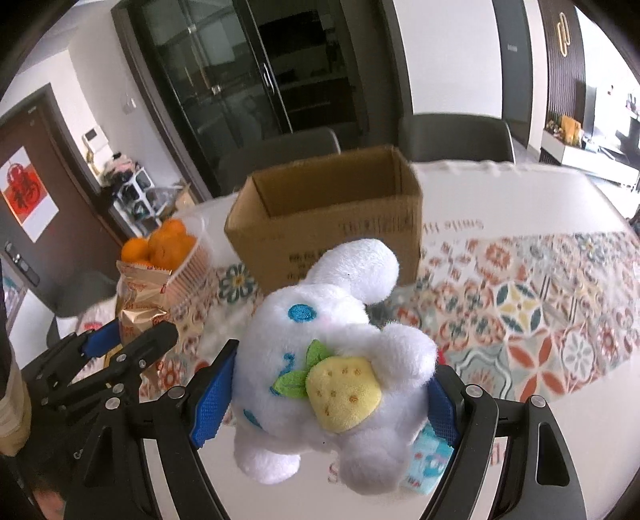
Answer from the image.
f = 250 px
Q1. Need depth of the spot at 164,176 from the camera. Use inches. Tell me briefly.
A1. Roughly 58.1 inches from the viewpoint.

Q2. The spot at 139,118 further away than the spot at 315,434? Reply YES or NO.
A2. YES

Q3. Estimate the camera's range to the spot at 495,214. Use inches. Tell me briefly.
A3. Close to 15.7 inches.

Q4. Between the spot at 175,206 and the spot at 222,314, which is nearer the lens? Tell me briefly.
A4. Pretty sure it's the spot at 222,314.

